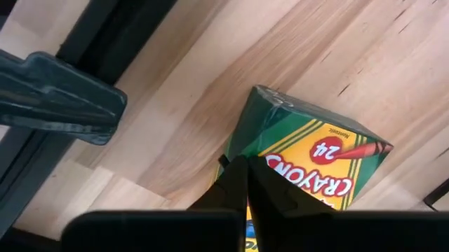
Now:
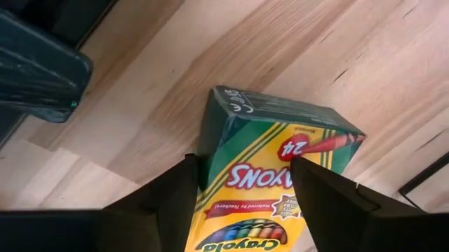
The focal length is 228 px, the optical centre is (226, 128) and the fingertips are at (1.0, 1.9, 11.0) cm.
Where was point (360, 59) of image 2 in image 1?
[362, 74]
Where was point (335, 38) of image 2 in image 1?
[334, 58]
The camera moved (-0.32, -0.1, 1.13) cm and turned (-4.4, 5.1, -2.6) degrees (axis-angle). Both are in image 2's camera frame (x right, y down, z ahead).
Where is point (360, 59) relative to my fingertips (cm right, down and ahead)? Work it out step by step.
Same point in image 1: (362, 74)
Lens distortion: small
Corrected for the turn = (362, 74) rotated by (4.4, -5.1, 2.6) degrees = (341, 64)
Disparity in x = 341 − 360 = -19 px
Pixels from centre = 341 − 226 = 115 px
Depth = (focal length × move right − pixels from centre × move ahead) ÷ disparity = (228 × (-0.32) − 115 × 1.13) ÷ (-19) = (-72.96 − 129.95) ÷ (-19) = -202.91 ÷ (-19) = 10.7 cm
Right of the camera = (x − centre x) × depth ÷ focal length = (360 − 226) × 10.7 ÷ 228 = 6.3 cm
Down from the camera = (y − centre y) × depth ÷ focal length = (59 − 128) × 10.7 ÷ 228 = -3.2 cm
From the fingertips = (right, down, depth) − fingertips = (6.3, -3.2, 10.7) − (1.0, 1.9, 11.0) = (5.3, -5.1, -0.3) cm
Is that point where the fingertips would close? no
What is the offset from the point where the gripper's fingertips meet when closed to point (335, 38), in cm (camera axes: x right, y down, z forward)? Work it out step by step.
Same point in image 1: (334, 58)
Lens distortion: small
Corrected for the turn = (334, 58) rotated by (4.4, -5.1, 2.6) degrees = (316, 46)
Disparity in x = 316 − 335 = -19 px
Pixels from centre = 316 − 226 = 90 px
Depth = (focal length × move right − pixels from centre × move ahead) ÷ disparity = (228 × (-0.32) − 90 × 1.13) ÷ (-19) = (-72.96 − 101.7) ÷ (-19) = -174.66 ÷ (-19) = 9.2 cm
Right of the camera = (x − centre x) × depth ÷ focal length = (335 − 226) × 9.2 ÷ 228 = 4.4 cm
Down from the camera = (y − centre y) × depth ÷ focal length = (38 − 128) × 9.2 ÷ 228 = -3.6 cm
From the fingertips = (right, down, depth) − fingertips = (4.4, -3.6, 9.2) − (1.0, 1.9, 11.0) = (3.4, -5.5, -1.8) cm
Is that point where the fingertips would close? no
